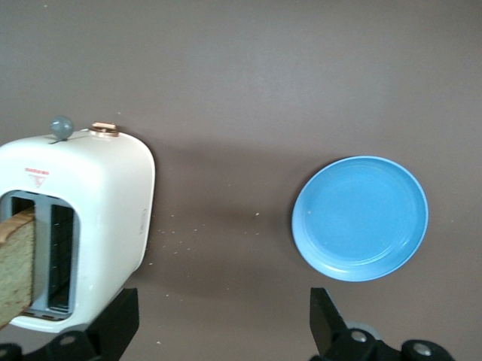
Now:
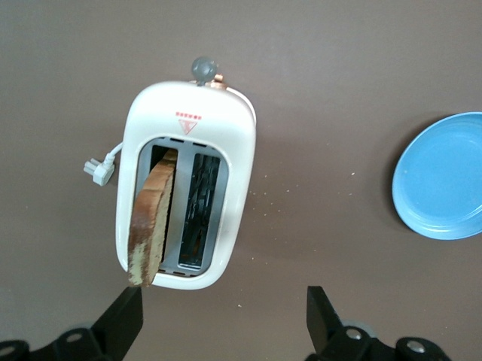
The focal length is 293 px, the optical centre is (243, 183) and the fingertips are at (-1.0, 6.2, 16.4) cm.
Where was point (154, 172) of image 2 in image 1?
[5, 223]
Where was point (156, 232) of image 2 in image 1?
[4, 280]
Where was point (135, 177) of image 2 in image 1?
out of view
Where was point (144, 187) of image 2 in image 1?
out of view
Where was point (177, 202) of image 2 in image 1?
[40, 249]
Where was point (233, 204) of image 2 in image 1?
[87, 252]
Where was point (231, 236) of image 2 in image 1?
[91, 282]
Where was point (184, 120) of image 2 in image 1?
[34, 175]
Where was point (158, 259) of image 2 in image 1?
[18, 304]
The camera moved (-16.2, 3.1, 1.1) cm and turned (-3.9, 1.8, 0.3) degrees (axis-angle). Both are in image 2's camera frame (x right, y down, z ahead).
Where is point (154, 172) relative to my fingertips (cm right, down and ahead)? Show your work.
Match in image 1: (5, 223)
Lens distortion: small
With the camera's turn undone = (5, 223) rotated by (3.9, -1.8, -0.3) degrees = (-9, 205)
Disparity in x = -9 - 154 = -163 px
Pixels from centre = -9 - 243 = -252 px
Depth = (focal length * move right - pixels from centre * move ahead) / disparity = (293 * (-16.2) - (-252) * 1.1) / (-163) = (-4746.6 - (-277.2)) / (-163) = -4469.4 / (-163) = 27.4 cm
Right of the camera = (x - centre x) * depth / focal length = (154 - 243) * 27.4 / 293 = -8.3 cm
Down from the camera = (y - centre y) * depth / focal length = (172 - 183) * 27.4 / 293 = -1.0 cm
From the fingertips = (right, down, depth) - fingertips = (-8.3, -1.0, 27.4) - (-1.0, 6.2, 16.4) = (-7.3, -7.2, 11.0) cm
Between the fingers? no
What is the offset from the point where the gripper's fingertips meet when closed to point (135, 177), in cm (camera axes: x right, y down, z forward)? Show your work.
Match in image 1: out of view, so can't triangulate
Estimated depth: about 28.3 cm
Right of the camera = (x - centre x) * depth / focal length = (135 - 243) * 28.3 / 293 = -10.4 cm
Down from the camera = (y - centre y) * depth / focal length = (177 - 183) * 28.3 / 293 = -0.6 cm
From the fingertips = (right, down, depth) - fingertips = (-10.4, -0.6, 28.3) - (-1.0, 6.2, 16.4) = (-9.4, -6.8, 11.9) cm
Between the fingers? no
